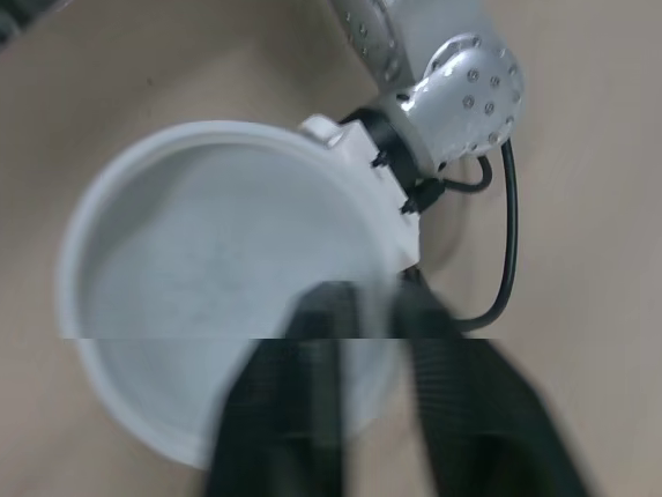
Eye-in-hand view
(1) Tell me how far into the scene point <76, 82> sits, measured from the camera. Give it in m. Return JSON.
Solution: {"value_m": 0.23}
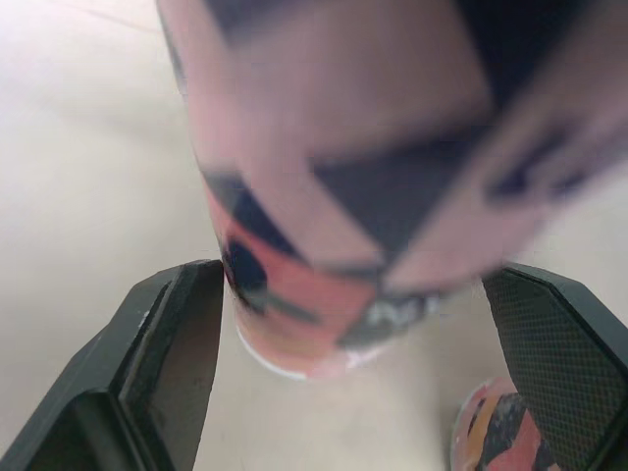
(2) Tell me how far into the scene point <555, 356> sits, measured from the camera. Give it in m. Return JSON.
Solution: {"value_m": 0.07}
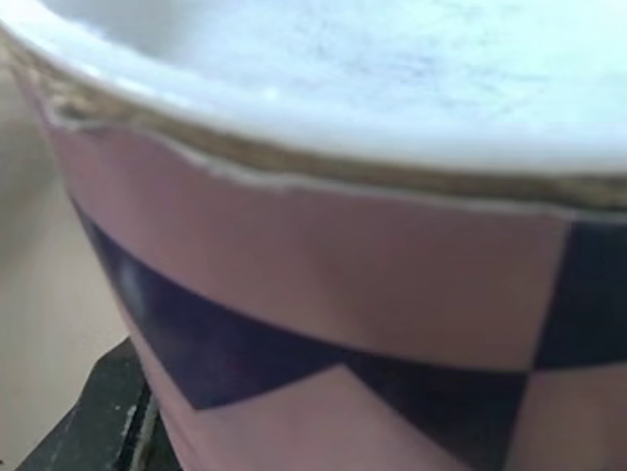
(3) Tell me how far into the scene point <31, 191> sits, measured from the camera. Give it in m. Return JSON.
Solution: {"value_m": 0.29}
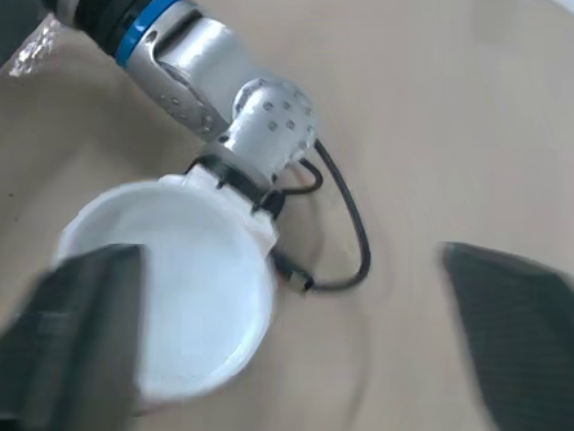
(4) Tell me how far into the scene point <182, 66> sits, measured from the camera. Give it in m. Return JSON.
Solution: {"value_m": 0.29}
